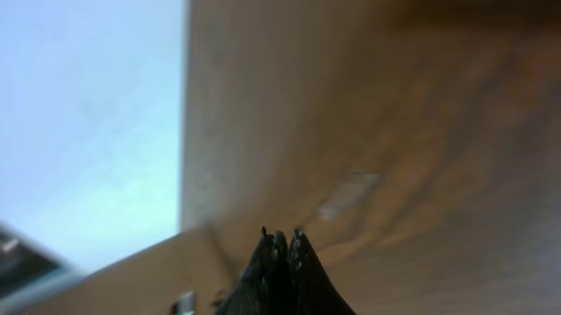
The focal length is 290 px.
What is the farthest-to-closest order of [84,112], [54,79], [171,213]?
[171,213] → [84,112] → [54,79]

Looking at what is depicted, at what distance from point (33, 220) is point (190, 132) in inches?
17.88

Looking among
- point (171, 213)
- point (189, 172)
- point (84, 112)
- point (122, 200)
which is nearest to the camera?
point (84, 112)

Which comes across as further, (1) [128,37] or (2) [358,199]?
(1) [128,37]

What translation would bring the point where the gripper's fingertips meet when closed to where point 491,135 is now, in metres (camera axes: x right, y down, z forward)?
(0.094, -0.044, 0.029)

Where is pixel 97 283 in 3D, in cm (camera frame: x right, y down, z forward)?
(-67.5, 47.6, 105.4)

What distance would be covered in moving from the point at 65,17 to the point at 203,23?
153 millimetres

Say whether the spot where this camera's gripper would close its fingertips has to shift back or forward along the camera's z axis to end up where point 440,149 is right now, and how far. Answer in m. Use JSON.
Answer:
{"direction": "forward", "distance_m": 0.050}

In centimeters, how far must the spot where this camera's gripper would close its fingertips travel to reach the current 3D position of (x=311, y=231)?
18.8

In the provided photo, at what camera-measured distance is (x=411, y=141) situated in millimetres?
157

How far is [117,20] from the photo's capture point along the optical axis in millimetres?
342

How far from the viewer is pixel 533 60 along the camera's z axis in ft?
0.34

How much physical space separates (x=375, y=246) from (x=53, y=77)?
435 millimetres

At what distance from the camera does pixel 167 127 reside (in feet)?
1.86

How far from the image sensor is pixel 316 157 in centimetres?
23.3

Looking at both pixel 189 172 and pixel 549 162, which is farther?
pixel 189 172

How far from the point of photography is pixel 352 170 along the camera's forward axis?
20.3cm

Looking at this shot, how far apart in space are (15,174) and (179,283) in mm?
795

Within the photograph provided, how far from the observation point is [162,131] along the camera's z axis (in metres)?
0.57

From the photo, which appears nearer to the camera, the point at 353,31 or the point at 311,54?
the point at 353,31

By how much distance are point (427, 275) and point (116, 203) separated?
76.8 cm

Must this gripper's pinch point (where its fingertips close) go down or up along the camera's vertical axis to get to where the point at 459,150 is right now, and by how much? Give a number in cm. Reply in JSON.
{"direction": "up", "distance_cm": 3.7}

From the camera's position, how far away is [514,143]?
0.385 feet

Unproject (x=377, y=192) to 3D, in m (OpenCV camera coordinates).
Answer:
(0.067, 0.025, 0.190)

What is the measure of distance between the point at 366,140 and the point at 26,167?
0.58 m

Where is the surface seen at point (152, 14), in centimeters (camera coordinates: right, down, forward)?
(-15.7, -17.8, 35.4)

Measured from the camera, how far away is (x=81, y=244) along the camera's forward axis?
0.86 meters
